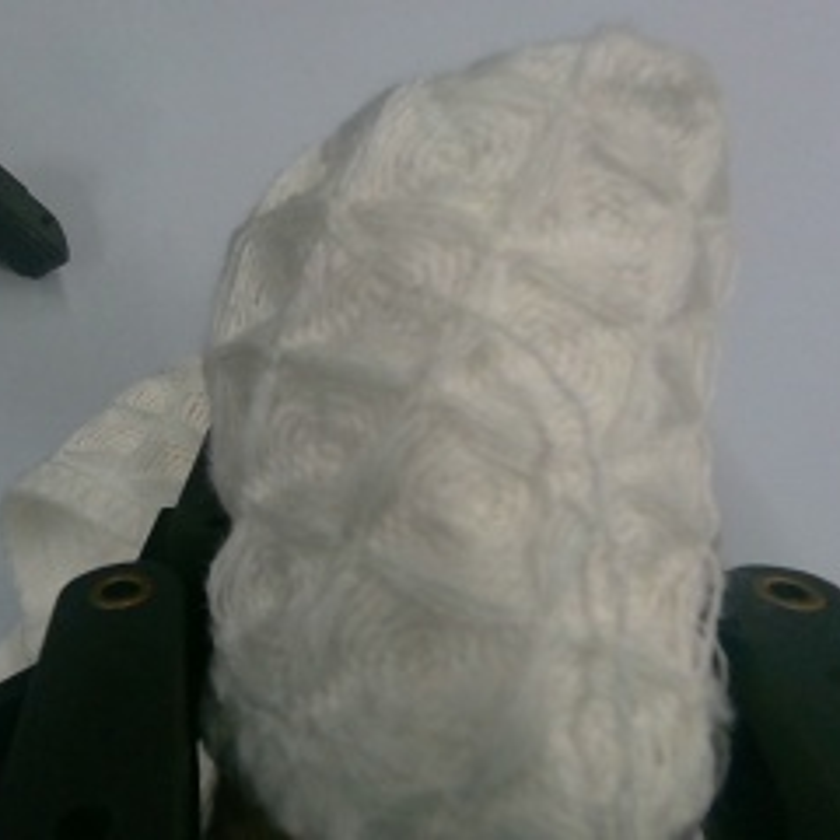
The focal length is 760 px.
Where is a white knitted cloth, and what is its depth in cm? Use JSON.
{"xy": [474, 509], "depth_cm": 6.2}
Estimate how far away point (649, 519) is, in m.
0.07
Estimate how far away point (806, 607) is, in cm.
7.1
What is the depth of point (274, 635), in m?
0.07
